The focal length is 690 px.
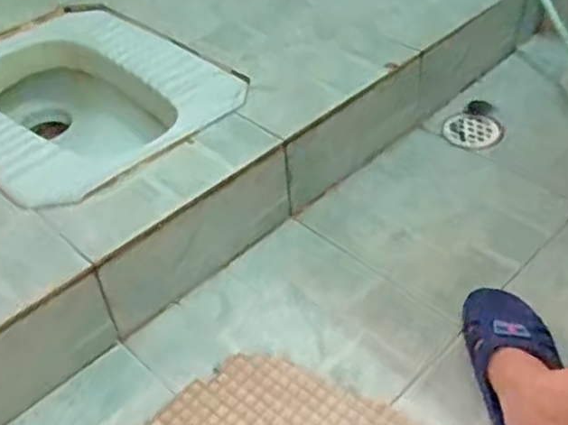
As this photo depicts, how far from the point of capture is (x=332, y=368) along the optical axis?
825 millimetres

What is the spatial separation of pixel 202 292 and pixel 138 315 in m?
0.095

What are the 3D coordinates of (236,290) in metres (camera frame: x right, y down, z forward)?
(-0.063, 0.102, 0.920)

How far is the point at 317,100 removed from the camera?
979mm

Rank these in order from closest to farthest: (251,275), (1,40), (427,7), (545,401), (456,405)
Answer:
(545,401)
(456,405)
(251,275)
(1,40)
(427,7)

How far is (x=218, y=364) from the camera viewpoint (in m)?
0.841

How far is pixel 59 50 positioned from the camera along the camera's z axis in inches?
44.89

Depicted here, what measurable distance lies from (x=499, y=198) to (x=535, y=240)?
8.8cm

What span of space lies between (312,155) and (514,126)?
0.422 meters

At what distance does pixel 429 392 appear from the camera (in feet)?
2.608

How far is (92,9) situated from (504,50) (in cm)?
74.6

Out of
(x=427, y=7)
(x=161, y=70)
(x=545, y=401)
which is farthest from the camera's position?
(x=427, y=7)

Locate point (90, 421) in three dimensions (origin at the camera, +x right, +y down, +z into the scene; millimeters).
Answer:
(-216, 233, 790)

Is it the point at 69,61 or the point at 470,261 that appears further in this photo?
the point at 69,61

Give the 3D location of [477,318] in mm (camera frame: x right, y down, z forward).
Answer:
(227, 124, 813)

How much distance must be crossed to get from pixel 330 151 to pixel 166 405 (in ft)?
1.416

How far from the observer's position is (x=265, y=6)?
1203mm

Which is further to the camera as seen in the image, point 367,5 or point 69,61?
point 367,5

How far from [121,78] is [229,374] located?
53.4 cm

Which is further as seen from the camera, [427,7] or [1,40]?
[427,7]

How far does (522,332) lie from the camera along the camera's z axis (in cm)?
77.0

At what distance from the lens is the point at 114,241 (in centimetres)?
79.6

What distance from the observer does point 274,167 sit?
91.4 cm
